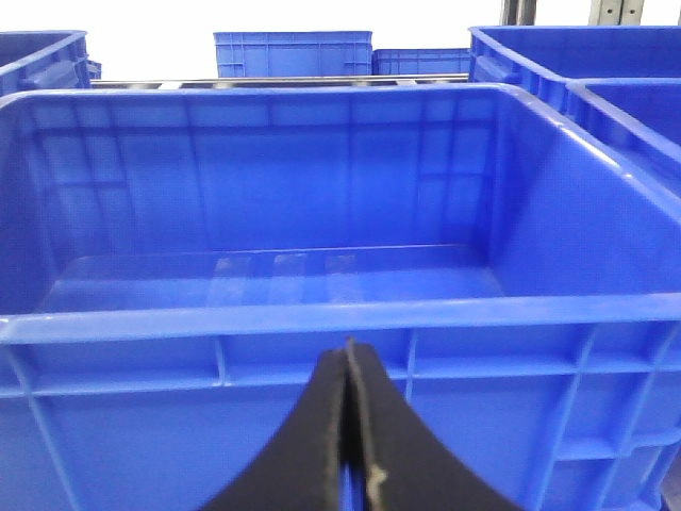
**Question:** Are my finger tips less than 4 centimetres off from the empty box at (320, 313)?
**Answer:** No

